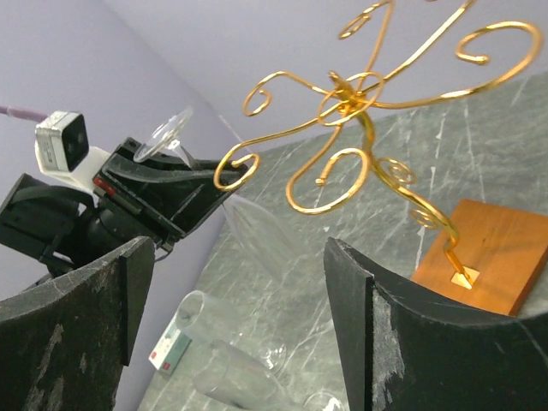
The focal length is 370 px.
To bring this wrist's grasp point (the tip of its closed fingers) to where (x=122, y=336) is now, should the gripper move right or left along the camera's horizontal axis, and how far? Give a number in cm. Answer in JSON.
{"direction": "left", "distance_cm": 3.3}

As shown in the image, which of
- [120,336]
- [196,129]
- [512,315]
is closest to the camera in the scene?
[120,336]

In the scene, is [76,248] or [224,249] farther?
[224,249]

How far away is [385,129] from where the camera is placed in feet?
2.471

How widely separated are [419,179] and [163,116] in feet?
1.897

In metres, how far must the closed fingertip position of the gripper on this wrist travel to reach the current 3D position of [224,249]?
0.725

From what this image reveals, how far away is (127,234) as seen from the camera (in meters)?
0.352

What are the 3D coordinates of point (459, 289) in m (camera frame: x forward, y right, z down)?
(0.460, 0.223, 0.102)

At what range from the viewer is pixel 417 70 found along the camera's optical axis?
675 millimetres

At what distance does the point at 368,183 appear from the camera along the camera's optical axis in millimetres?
695

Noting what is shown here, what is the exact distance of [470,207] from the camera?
0.516 m

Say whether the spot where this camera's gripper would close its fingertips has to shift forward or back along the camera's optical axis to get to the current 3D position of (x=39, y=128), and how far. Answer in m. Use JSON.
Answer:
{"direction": "forward", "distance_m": 0.139}

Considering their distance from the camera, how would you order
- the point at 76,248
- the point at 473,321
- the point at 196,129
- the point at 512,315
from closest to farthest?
the point at 473,321, the point at 76,248, the point at 512,315, the point at 196,129

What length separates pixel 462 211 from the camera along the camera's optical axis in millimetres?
520

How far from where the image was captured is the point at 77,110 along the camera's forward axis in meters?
0.719

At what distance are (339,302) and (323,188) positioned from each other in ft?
2.140

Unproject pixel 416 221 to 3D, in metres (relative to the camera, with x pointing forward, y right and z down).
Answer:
(0.578, 0.216, 0.024)

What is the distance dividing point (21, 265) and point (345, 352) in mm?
691

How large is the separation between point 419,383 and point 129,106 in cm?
85.1

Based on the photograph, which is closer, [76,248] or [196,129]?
[76,248]

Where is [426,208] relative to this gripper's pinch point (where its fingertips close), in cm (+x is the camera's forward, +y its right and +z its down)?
(22.2, 16.3, -1.5)

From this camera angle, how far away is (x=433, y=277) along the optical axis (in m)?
0.490

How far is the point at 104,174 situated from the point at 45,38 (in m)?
0.562

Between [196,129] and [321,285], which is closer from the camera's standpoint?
[321,285]

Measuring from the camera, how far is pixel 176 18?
76.3 cm

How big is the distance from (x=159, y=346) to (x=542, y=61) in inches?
32.94

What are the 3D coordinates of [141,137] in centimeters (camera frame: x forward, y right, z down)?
(81.7, -29.8, -15.3)
